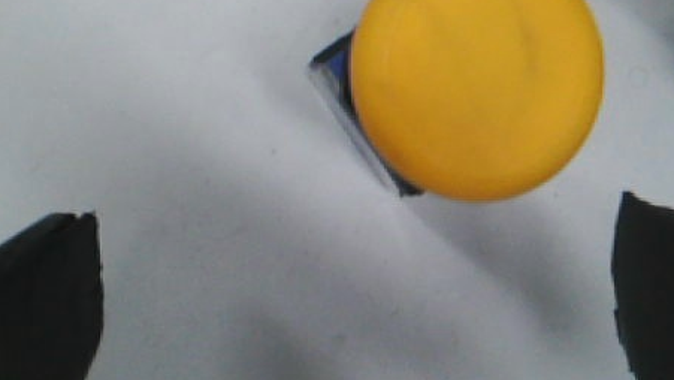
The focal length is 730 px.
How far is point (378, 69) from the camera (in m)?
0.106
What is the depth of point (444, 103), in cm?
10.6
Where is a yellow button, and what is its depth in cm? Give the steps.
Pixel: (477, 59)
Edge pixels: (350, 70), (601, 70)
Span in the image = 601 - 350 = 251 px
Real span ≈ 3.7 cm
Depth = focal length · real span / span in the image = 730 · 3.7 / 251 = 10.8 cm
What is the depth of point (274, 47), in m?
0.177
